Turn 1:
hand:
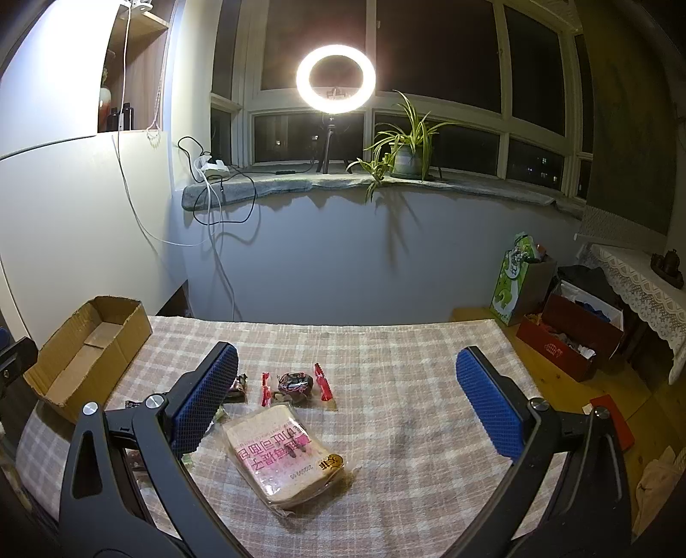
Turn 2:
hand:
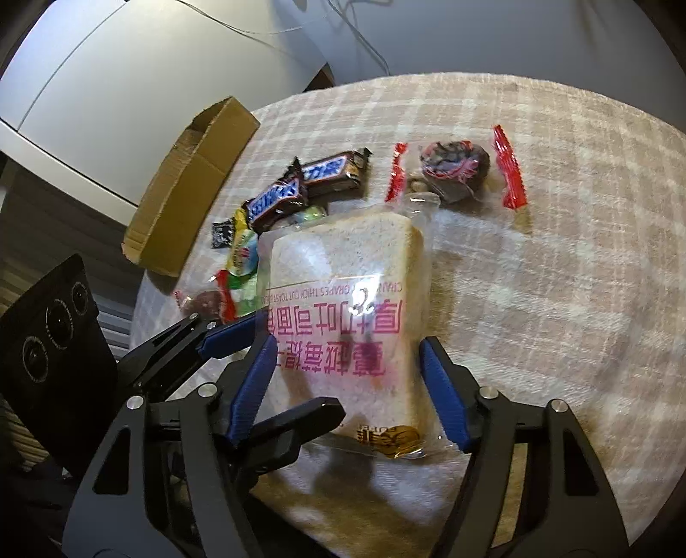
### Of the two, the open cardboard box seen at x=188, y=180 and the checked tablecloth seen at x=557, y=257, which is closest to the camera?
The checked tablecloth

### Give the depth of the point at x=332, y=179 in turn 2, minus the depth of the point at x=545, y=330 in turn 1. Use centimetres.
-48.1 centimeters

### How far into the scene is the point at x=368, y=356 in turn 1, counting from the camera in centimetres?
Roughly 37.6 centimeters

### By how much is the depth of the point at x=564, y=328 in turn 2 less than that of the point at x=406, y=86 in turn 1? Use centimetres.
115.7 centimeters

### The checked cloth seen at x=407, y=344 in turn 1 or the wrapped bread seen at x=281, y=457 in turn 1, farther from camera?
The checked cloth

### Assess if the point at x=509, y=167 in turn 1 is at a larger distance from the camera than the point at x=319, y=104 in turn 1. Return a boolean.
True

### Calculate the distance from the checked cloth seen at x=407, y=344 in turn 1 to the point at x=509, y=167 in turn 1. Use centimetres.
Roughly 171.7 centimeters

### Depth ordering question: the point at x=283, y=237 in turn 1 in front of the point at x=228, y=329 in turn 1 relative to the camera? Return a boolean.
False

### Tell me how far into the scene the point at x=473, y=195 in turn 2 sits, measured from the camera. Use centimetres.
Roughly 13.3 centimeters

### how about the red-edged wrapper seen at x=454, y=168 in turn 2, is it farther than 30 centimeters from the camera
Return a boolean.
False

